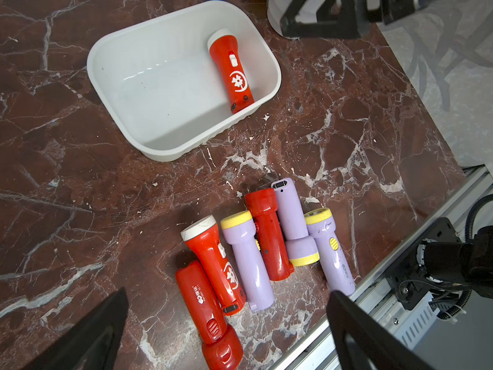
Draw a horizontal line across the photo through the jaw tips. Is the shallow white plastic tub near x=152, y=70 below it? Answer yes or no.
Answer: No
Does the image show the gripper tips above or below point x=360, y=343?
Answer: Above
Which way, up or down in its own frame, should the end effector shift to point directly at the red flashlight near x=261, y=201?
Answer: Down
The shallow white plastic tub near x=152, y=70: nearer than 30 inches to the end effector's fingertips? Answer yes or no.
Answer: Yes
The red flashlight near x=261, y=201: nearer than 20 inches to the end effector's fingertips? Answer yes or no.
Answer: Yes
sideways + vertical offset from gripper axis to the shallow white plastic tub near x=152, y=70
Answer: 4.5 inches left, 3.6 inches up
